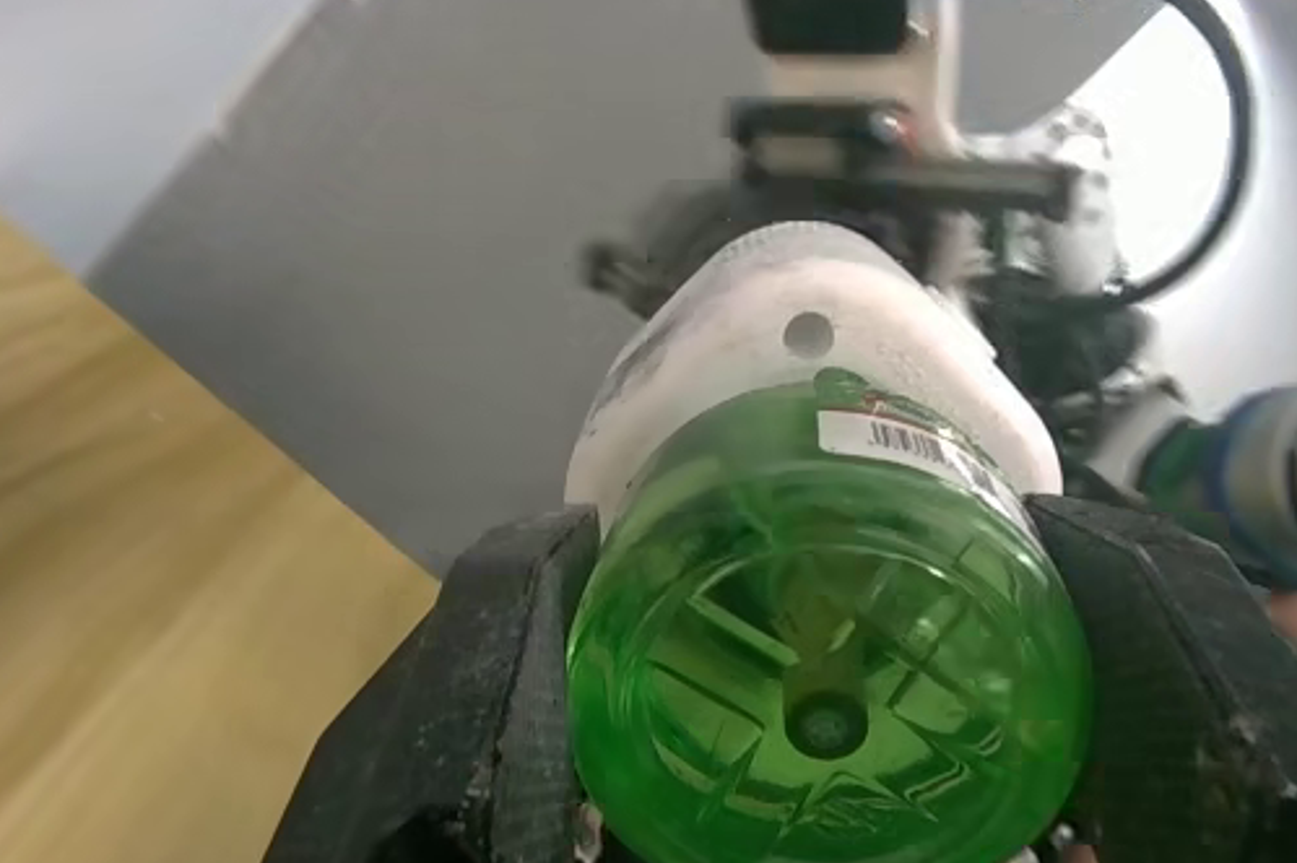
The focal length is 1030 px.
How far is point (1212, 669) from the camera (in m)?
0.07
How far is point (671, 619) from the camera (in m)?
0.08
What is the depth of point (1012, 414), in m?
0.12
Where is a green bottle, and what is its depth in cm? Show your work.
Pixel: (830, 664)
Edge pixels: (589, 787), (1036, 539)
Span in pixels = sqrt((1036 - 589)**2 + (787 - 539)**2) = 511 px
Actual span ~ 4.2 cm
Depth = focal length * actual span / span in pixels = 1030 * 4.2 / 511 = 8.5 cm
